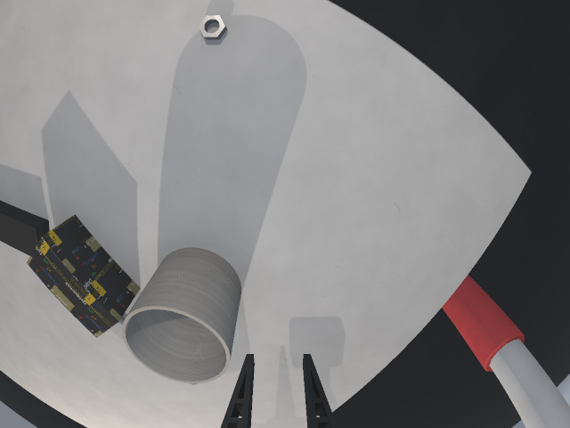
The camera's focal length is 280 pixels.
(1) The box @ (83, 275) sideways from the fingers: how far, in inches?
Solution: 7.4 in to the left
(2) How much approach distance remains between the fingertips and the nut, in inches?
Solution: Around 6.0 in
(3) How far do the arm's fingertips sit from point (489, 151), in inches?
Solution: Around 11.0 in
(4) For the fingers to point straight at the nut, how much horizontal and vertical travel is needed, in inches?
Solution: 2.2 in to the left; 6.9 in up
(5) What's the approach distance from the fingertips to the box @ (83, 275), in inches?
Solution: Around 4.2 in
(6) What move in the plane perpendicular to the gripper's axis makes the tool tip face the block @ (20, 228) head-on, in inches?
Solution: 11.7 in to the left; 0.0 in up
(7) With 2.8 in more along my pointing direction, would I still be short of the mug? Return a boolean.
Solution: True
